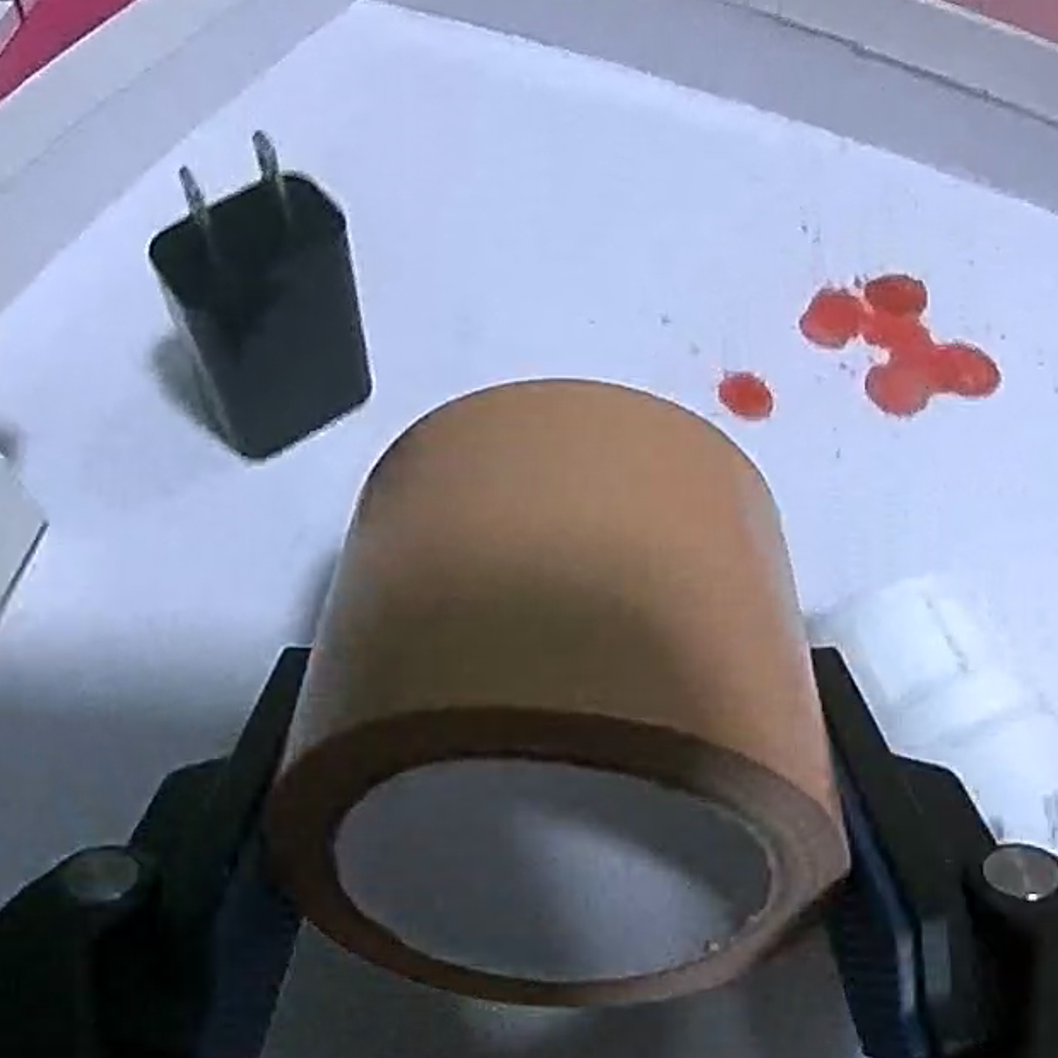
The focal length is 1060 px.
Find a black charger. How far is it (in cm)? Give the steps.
Location: (267, 315)
Endpoints: (180, 329), (352, 262)
Apparent size = √((352 − 180)² + (329 − 262)²) = 185 px
Actual size ≈ 2.9 cm
Depth = focal length × actual size / apparent size = 1060 × 2.9 / 185 = 16.6 cm
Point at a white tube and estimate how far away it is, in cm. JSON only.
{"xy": [999, 730], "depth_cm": 11.7}
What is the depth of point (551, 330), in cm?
20.4
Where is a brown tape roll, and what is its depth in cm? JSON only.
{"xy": [571, 696], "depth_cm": 7.4}
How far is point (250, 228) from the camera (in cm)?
15.8
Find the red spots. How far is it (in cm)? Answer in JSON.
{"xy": [903, 378], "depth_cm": 19.7}
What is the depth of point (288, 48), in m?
0.264
